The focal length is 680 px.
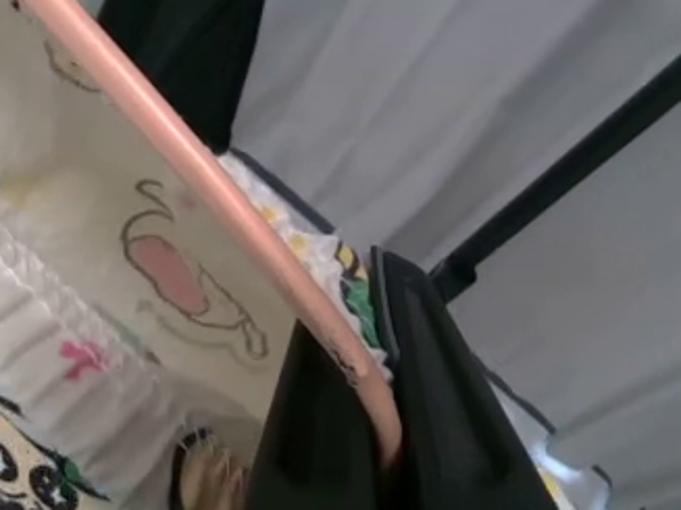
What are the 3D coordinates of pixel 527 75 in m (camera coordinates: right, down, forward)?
(0.295, -0.283, 1.096)

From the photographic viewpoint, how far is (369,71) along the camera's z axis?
1.245 metres

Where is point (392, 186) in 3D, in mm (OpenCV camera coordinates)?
(102, -136, 1357)

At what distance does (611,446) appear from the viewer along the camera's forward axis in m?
1.484

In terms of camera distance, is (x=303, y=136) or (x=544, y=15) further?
(x=303, y=136)

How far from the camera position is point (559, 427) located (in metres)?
1.537

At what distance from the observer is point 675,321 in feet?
4.095

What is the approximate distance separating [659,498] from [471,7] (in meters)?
1.112

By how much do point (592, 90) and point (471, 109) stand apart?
19.7 cm

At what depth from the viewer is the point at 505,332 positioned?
1.467 meters

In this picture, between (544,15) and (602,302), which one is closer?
(544,15)

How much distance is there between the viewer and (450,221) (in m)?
1.331

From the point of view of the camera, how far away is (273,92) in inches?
55.10

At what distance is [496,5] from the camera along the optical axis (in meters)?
1.058

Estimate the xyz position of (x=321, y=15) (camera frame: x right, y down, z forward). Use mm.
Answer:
(-35, -437, 1253)

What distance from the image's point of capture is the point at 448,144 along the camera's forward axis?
123.5 centimetres

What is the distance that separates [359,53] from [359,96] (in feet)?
0.270

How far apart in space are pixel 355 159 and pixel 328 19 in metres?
0.271

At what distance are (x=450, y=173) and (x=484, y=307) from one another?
0.336 metres

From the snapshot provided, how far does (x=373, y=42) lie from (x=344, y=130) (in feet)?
0.645
